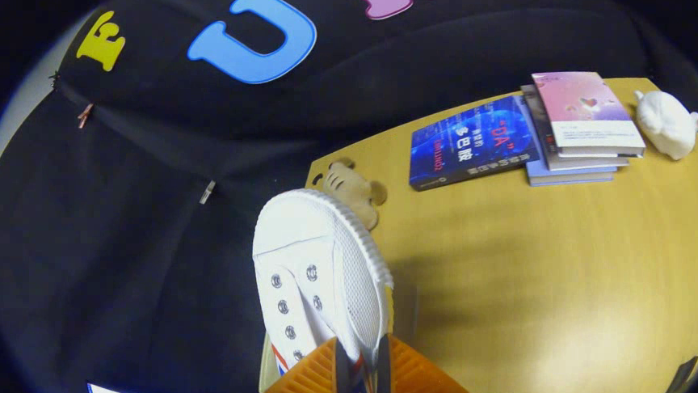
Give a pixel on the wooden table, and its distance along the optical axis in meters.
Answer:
[569, 296], 0.253 meters

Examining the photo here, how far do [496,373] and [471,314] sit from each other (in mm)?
120

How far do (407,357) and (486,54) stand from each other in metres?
0.738

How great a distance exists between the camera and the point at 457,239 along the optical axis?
436 mm

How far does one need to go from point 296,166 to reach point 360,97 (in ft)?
1.479

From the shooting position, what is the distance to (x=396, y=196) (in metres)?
0.595

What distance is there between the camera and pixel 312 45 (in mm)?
580

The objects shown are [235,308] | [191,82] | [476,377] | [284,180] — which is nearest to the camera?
[476,377]

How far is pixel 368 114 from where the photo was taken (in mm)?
786

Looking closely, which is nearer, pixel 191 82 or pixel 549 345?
pixel 549 345

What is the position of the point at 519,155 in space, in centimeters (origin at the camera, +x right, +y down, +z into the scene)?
(28.5, -9.1, 38.3)

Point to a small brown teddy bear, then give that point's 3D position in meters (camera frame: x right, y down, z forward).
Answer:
(354, 189), at (0.012, -0.019, 0.603)

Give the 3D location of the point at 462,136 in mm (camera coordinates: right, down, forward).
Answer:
(227, -149, 497)

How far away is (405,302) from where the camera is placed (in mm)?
429

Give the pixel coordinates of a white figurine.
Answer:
[667,122]

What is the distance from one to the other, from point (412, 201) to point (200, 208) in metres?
0.822

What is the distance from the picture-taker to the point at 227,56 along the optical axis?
0.600 metres

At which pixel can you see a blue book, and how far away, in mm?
(472, 142), 468 mm

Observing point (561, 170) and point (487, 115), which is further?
point (487, 115)

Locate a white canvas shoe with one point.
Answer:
(314, 273)

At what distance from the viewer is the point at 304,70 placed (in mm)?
659

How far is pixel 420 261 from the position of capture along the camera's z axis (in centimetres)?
46.0
